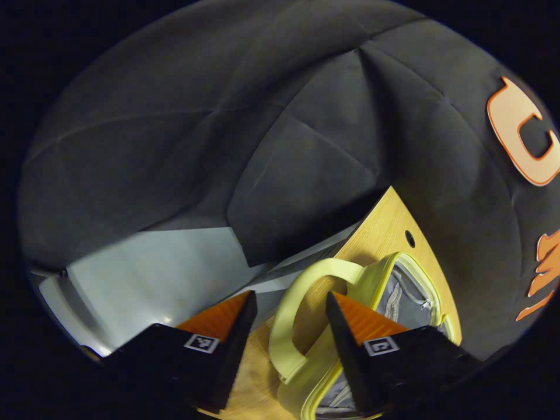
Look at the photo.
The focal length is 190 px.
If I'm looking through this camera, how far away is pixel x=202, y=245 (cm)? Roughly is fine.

80

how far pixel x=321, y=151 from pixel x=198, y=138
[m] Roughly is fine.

0.37

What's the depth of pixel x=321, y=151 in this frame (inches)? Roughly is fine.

22

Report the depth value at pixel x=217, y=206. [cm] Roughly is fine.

77

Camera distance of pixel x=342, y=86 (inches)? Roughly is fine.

16

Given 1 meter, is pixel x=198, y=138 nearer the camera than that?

Yep.

